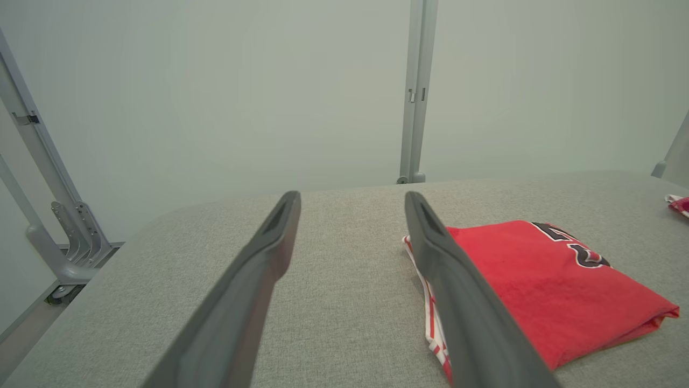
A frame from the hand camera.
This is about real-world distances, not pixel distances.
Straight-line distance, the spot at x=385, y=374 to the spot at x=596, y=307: 0.195 m.
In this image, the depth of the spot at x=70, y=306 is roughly 0.295 m.
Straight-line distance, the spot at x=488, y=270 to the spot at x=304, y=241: 0.222 m.
